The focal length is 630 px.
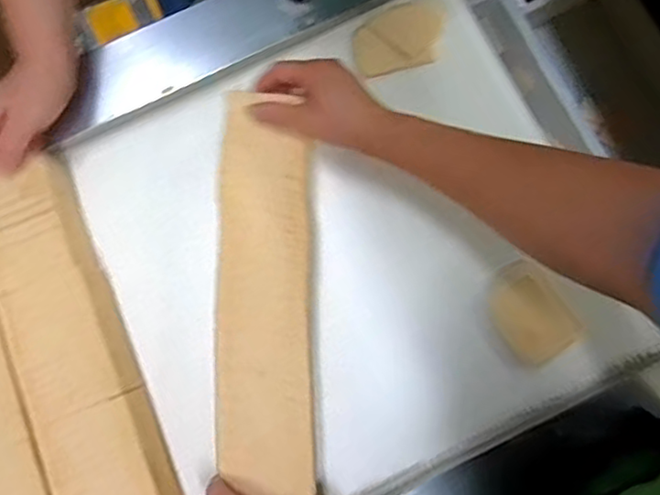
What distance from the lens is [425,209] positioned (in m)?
0.581

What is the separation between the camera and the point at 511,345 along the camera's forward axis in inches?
22.75

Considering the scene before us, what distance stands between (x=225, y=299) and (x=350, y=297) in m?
0.126

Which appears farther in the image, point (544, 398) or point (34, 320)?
point (544, 398)

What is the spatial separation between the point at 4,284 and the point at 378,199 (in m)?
0.329

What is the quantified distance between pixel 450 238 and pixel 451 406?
145 millimetres

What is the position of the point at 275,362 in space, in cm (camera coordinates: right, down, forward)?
(-4.4, 8.9, 51.9)

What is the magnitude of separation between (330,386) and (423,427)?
3.38 inches

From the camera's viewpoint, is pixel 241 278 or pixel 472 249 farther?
pixel 472 249

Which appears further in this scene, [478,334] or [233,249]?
[478,334]

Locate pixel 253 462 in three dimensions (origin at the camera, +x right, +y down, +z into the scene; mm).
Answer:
(-60, 161, 511)

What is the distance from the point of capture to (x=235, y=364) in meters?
0.517

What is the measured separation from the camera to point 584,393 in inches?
22.61

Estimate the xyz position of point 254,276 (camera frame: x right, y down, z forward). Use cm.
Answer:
(-6.3, 2.2, 52.2)

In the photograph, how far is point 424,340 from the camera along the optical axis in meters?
0.586

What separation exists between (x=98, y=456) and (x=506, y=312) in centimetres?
35.6

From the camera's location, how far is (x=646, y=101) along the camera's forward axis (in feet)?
4.847

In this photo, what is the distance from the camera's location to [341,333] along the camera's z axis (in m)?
0.587

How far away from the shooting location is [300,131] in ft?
1.667

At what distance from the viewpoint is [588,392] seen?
0.574m

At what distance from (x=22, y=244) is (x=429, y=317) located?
0.358 meters
